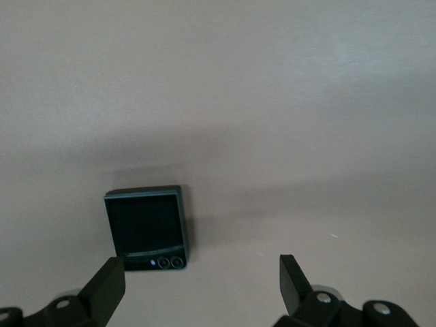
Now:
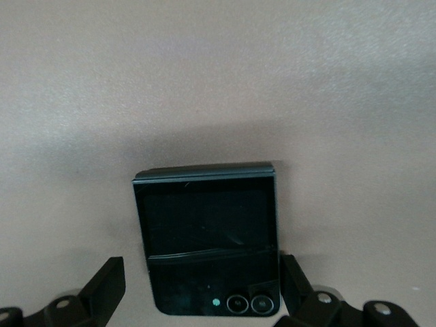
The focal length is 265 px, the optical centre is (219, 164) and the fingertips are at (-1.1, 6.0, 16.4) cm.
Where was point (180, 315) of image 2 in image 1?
[132, 269]
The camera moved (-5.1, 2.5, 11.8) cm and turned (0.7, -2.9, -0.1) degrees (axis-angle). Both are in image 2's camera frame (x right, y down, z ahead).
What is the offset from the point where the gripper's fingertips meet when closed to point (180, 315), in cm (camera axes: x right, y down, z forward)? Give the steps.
Match in image 1: (132, 269)
Lens distortion: small
Without the rotation = (132, 269) rotated by (-0.7, 2.9, 0.1) degrees = (146, 271)
Shift in y = 271 − 315 = -44 px
Pixels from centre = 271 − 164 = 107 px
Depth = (focal length × move down − pixels from centre × move ahead) / shift = (265 × 2.5 − 107 × 11.8) / (-44) = (662.5 − 1262.6) / (-44) = -600.1 / (-44) = 13.6 cm
Right of the camera = (x − centre x) × depth / focal length = (180 − 219) × 13.6 / 265 = -2.0 cm
Down from the camera = (y − centre y) × depth / focal length = (315 − 164) × 13.6 / 265 = 7.7 cm
Offset = (right, down, depth) − fingertips = (-2.0, 7.7, 13.6) − (-1.1, 6.0, 16.4) = (-0.9, 1.7, -2.8) cm
Between the fingers? maybe
